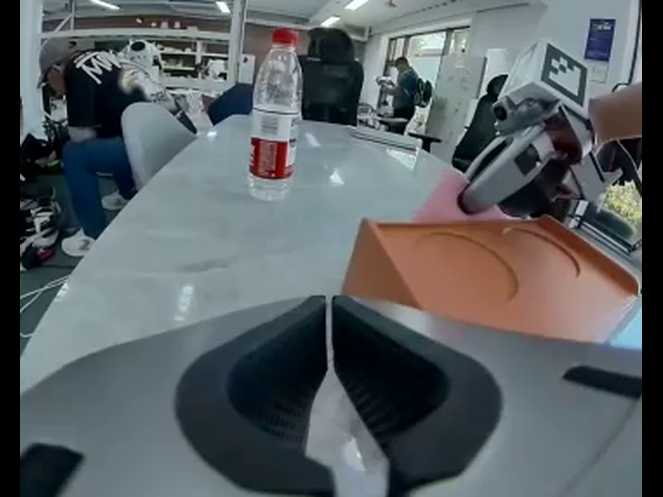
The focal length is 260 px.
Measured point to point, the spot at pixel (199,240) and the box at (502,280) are one foot apart.
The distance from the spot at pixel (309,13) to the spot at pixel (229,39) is fourteen feet.
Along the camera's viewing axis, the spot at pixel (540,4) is six feet out.
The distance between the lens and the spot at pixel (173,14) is eleven feet.
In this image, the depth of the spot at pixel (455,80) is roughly nine feet.
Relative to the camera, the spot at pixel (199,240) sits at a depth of one foot.
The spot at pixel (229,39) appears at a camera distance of five feet.
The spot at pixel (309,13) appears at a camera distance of thirteen feet.
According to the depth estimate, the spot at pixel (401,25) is thirteen feet from the camera.
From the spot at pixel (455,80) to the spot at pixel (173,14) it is eighteen feet.
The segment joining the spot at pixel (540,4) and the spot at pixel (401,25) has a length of ten feet.
